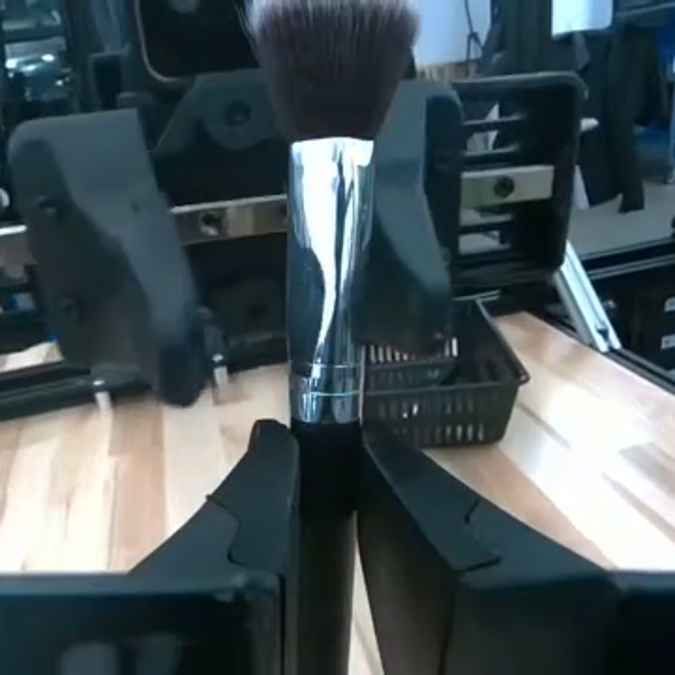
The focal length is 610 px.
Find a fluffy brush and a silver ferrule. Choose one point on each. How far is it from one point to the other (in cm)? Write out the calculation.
Fluffy brush: pixel (332, 44), depth ≈ 8.7 cm
Silver ferrule: pixel (332, 160), depth ≈ 9.1 cm
Difference in the image plane ≈ 1.6 cm
Depth difference = 9.1 - 8.7 = 0.4 cm
Straight-line distance = √(difference in the image plane² + depth difference²) = √(1.6² + 0.4²) = 1.6 cm
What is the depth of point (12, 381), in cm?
59.0
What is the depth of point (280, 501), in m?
0.073
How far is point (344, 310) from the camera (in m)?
0.095
